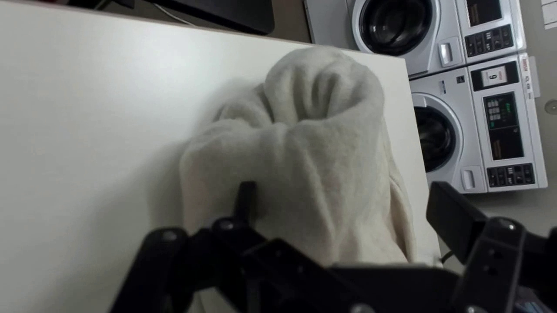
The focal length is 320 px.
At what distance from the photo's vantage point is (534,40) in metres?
2.24

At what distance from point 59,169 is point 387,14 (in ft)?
7.46

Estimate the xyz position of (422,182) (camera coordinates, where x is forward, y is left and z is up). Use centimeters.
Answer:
(64.2, -28.6, -5.0)

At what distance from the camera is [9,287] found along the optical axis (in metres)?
0.14

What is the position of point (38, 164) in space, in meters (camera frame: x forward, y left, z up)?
(0.151, 0.115, -0.003)

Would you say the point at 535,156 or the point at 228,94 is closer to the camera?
the point at 228,94

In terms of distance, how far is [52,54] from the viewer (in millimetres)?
162

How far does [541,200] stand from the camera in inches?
74.62

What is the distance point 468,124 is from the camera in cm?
181.4

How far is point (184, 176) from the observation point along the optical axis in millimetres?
179

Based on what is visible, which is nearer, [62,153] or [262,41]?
[62,153]

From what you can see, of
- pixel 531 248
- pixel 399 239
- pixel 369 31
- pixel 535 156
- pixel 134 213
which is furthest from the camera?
pixel 369 31

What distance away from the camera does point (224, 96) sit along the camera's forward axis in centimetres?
25.0

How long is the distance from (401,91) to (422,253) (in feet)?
1.00

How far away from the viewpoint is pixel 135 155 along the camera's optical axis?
188 mm

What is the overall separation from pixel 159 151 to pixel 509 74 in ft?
6.60

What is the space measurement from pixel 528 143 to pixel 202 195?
2024mm

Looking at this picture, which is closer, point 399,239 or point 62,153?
point 62,153

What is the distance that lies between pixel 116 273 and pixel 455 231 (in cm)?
16.9

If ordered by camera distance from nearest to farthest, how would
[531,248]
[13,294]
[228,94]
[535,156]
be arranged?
[531,248] < [13,294] < [228,94] < [535,156]

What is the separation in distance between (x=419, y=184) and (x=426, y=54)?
5.027ft

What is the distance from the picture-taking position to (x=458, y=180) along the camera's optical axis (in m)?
1.87

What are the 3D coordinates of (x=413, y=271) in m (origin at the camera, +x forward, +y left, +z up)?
(0.094, -0.039, -0.034)
